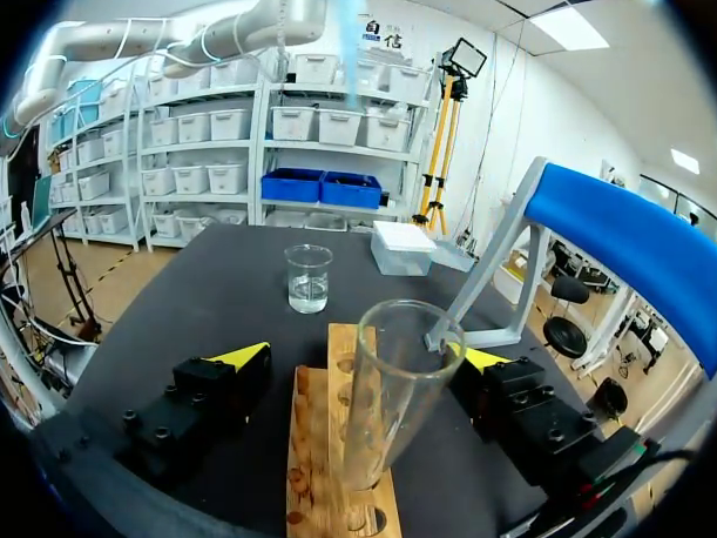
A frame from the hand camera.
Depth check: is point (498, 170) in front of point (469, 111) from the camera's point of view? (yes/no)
No.
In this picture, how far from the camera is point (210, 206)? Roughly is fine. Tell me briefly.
The camera is separated from point (210, 206) by 1.8m.
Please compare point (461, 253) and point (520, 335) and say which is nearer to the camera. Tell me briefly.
Comparing point (461, 253) with point (520, 335), the nearer to the camera is point (520, 335).
